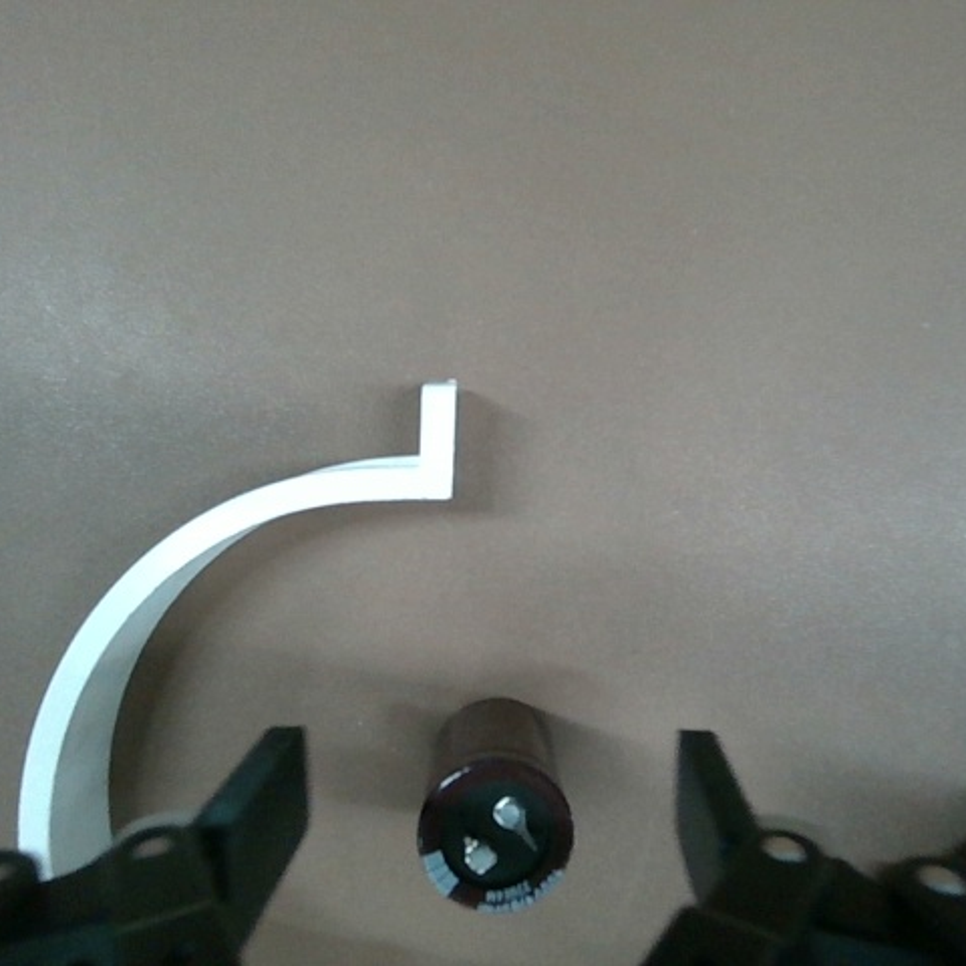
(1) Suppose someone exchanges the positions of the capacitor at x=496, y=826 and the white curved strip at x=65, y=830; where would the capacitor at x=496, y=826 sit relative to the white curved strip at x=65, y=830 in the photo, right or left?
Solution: Left
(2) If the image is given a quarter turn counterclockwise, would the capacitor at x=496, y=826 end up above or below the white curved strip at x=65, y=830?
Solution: Above
